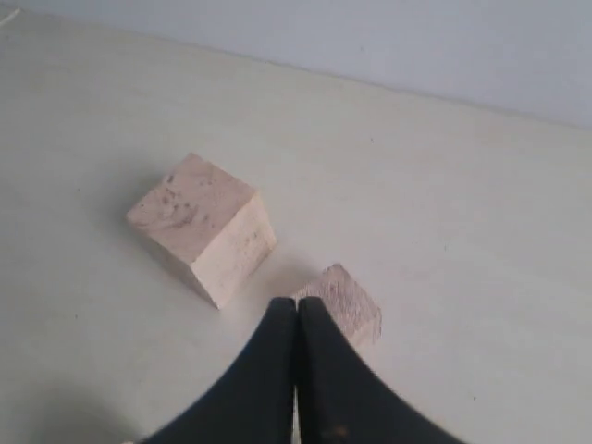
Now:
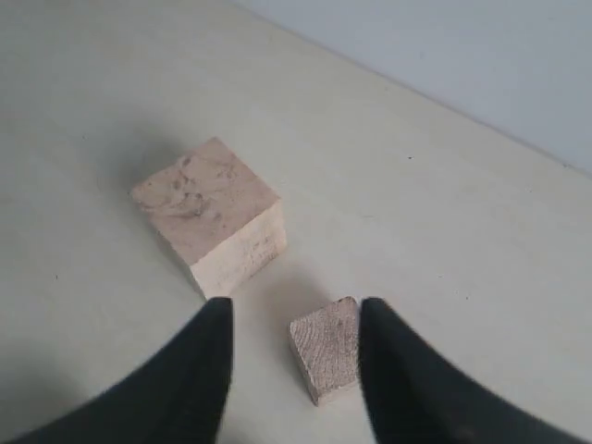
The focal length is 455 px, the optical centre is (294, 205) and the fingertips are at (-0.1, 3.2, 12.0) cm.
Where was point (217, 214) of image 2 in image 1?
[205, 216]
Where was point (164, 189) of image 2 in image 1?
[155, 206]
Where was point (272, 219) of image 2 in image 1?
[255, 213]
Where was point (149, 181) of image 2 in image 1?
[141, 203]
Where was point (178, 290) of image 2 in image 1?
[187, 301]
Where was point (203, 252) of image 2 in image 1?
[198, 250]
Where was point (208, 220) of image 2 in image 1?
[198, 223]
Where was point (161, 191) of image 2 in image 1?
[153, 209]
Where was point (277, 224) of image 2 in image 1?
[262, 218]
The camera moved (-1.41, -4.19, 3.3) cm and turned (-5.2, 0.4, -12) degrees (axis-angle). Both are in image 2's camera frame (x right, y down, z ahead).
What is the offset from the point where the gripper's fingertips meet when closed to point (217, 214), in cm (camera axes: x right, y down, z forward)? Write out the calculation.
In image 1: (205, 216)
Lens distortion: small
Without the rotation = (205, 216) rotated by (5.2, -0.4, 12) degrees = (205, 156)
Disparity in y = 156 - 214 = -58 px
Pixels from centre = 156 - 205 = -49 px
Depth = (focal length * move down - pixels from centre * move ahead) / disparity = (455 * (-4.19) - (-49) * 3.3) / (-58) = (-1906.45 - (-161.7)) / (-58) = -1744.75 / (-58) = 30.1 cm
Right of the camera = (x - centre x) * depth / focal length = (217 - 294) * 30.1 / 455 = -5.1 cm
Down from the camera = (y - centre y) * depth / focal length = (214 - 205) * 30.1 / 455 = 0.6 cm
From the fingertips = (right, down, depth) - fingertips = (-5.1, 0.6, 30.1) - (-0.1, 3.2, 12.0) = (-5.0, -2.6, 18.1) cm
If I closed now, would that point be between the fingertips? no
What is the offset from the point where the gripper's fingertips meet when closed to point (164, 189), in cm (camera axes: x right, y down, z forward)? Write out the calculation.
In image 1: (155, 206)
Lens distortion: small
Without the rotation = (155, 206) rotated by (5.2, -0.4, 12) degrees = (158, 135)
Disparity in y = 135 - 189 = -54 px
Pixels from centre = 135 - 205 = -70 px
Depth = (focal length * move down - pixels from centre * move ahead) / disparity = (455 * (-4.19) - (-70) * 3.3) / (-54) = (-1906.45 - (-231)) / (-54) = -1675.45 / (-54) = 31.0 cm
Right of the camera = (x - centre x) * depth / focal length = (164 - 294) * 31.0 / 455 = -8.9 cm
Down from the camera = (y - centre y) * depth / focal length = (189 - 205) * 31.0 / 455 = -1.1 cm
From the fingertips = (right, down, depth) - fingertips = (-8.9, -1.1, 31.0) - (-0.1, 3.2, 12.0) = (-8.8, -4.3, 19.0) cm
If I closed now, would that point be between the fingertips? no
